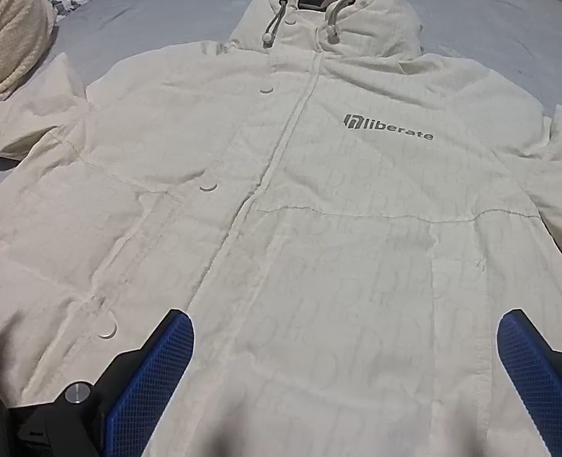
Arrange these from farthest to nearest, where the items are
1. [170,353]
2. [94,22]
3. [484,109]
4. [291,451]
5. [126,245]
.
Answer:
[94,22]
[484,109]
[126,245]
[291,451]
[170,353]

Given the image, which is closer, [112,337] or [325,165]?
[112,337]

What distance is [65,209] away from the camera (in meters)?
0.290

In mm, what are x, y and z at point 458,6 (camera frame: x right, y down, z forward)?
(347, -460, 606)

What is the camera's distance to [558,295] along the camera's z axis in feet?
0.595

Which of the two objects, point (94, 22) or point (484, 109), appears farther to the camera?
point (94, 22)

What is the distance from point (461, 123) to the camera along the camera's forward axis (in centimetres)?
31.1

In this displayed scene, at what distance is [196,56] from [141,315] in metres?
0.368

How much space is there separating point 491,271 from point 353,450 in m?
0.139

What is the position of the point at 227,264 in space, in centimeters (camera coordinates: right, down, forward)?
(-3.6, 2.3, 24.2)

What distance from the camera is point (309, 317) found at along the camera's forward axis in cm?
20.1

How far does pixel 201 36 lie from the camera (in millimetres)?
596

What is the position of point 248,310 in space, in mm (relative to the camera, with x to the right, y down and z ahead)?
(-20, 47, 212)

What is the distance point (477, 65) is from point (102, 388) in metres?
0.466

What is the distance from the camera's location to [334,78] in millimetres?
385

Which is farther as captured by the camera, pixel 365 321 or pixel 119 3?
pixel 119 3

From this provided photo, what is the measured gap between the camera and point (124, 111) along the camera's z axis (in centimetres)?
39.5

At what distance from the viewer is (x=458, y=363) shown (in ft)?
0.551

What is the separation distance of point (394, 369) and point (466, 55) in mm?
490

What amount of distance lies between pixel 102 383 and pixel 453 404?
155 mm

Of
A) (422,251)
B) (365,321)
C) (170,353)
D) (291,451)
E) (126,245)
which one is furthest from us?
(126,245)

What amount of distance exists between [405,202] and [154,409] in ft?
0.735

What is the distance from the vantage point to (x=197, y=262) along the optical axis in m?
0.246
